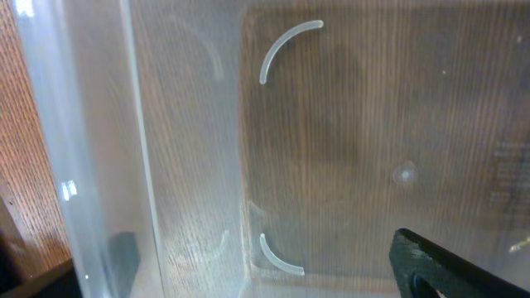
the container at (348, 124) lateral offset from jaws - 4.3cm right
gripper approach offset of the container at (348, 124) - 5.9cm
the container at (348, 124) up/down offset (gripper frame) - 2.3cm up
